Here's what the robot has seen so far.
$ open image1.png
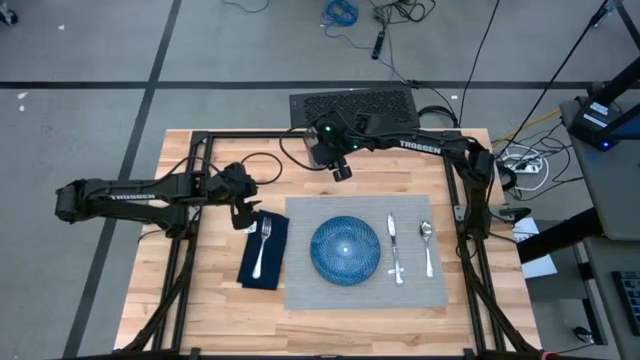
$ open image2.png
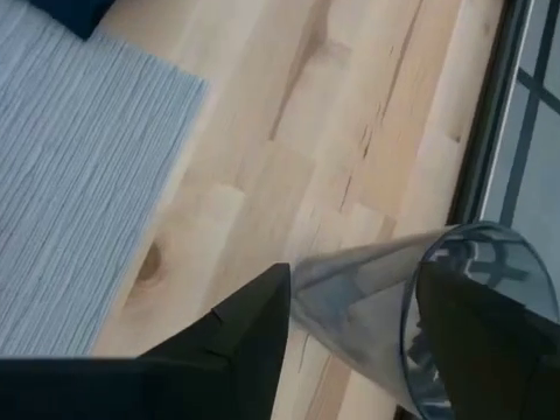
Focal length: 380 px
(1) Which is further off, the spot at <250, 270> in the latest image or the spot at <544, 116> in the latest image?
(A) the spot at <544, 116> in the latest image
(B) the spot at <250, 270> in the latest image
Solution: (A) the spot at <544, 116> in the latest image
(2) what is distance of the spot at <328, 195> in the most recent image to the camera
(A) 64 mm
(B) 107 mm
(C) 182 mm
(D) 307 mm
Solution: (D) 307 mm
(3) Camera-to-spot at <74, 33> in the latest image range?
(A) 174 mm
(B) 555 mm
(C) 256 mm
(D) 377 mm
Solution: (C) 256 mm
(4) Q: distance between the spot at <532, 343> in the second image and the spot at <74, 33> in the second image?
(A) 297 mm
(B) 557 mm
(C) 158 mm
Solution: (A) 297 mm
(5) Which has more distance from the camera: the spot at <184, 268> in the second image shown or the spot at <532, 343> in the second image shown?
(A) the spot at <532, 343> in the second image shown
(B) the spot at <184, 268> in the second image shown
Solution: (B) the spot at <184, 268> in the second image shown
